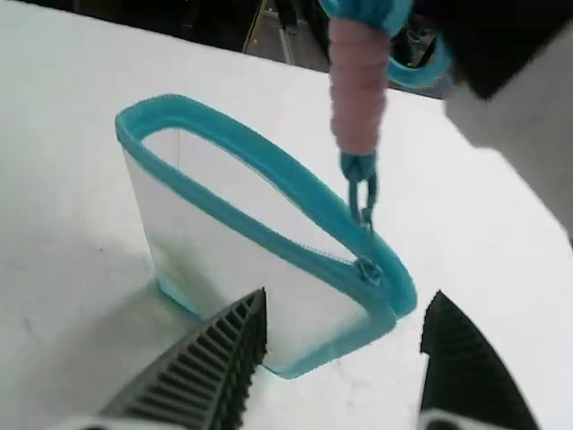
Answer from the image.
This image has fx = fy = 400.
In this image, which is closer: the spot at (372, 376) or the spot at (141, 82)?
the spot at (372, 376)
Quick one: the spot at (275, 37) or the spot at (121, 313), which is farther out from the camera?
the spot at (275, 37)
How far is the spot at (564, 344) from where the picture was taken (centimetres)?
41.6 cm
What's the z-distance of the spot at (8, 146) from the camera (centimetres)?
33.5 cm
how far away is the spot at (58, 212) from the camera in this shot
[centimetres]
31.9 cm
